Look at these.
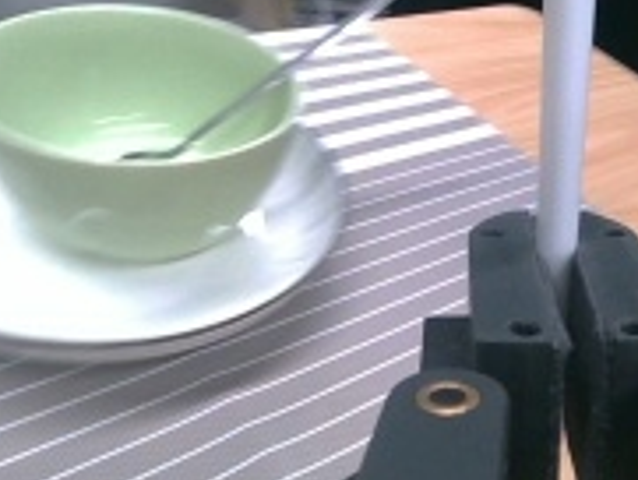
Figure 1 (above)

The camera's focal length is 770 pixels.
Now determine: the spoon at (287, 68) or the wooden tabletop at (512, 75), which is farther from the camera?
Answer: Seen from the camera, of the spoon at (287, 68) and the wooden tabletop at (512, 75) the further one is the wooden tabletop.
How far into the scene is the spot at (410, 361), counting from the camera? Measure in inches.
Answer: From the lens, the spot at (410, 361) is about 12.0 inches away.
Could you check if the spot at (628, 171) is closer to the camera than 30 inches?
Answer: yep
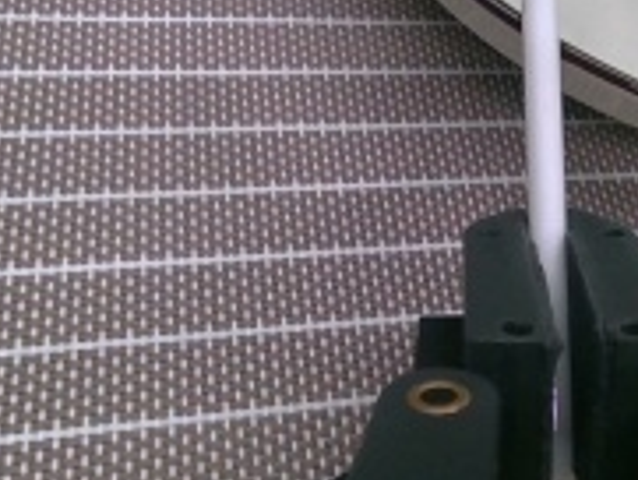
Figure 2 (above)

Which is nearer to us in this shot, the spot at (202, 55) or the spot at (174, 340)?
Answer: In the depth comparison of the spot at (202, 55) and the spot at (174, 340), the closer one is the spot at (174, 340).
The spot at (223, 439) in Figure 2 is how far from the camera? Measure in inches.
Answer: The distance between the lens and the spot at (223, 439) in Figure 2 is 4.6 inches.
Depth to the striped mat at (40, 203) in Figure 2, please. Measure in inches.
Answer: By my estimate, the striped mat at (40, 203) in Figure 2 is 5.3 inches from the camera.
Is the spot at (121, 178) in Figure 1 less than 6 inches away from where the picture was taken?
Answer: nope
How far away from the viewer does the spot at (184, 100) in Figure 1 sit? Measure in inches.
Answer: Measured from the camera, the spot at (184, 100) in Figure 1 is 14.1 inches away.
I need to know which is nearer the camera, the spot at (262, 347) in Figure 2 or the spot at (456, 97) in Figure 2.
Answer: Looking at the spot at (262, 347) in Figure 2 and the spot at (456, 97) in Figure 2, the camera sits closer to the spot at (262, 347) in Figure 2.
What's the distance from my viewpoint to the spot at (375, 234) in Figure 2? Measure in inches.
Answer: The estimated depth of the spot at (375, 234) in Figure 2 from the camera is 5.3 inches.
